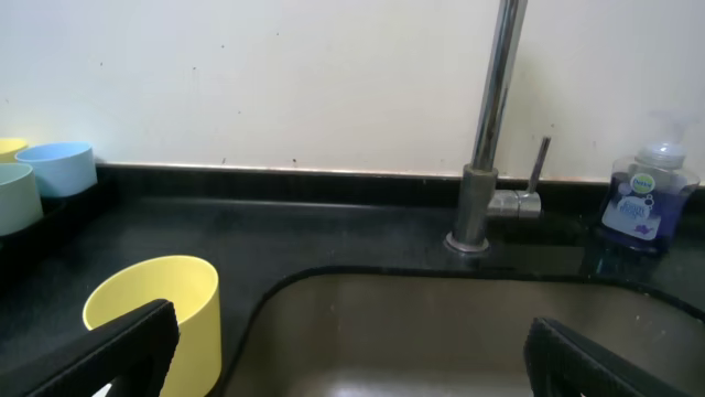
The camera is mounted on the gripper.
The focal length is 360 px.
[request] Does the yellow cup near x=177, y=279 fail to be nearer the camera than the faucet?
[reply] no
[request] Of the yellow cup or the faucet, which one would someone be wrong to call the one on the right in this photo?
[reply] the yellow cup
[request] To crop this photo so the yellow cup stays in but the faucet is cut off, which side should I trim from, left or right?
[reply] right
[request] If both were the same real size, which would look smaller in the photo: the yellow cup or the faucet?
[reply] the faucet
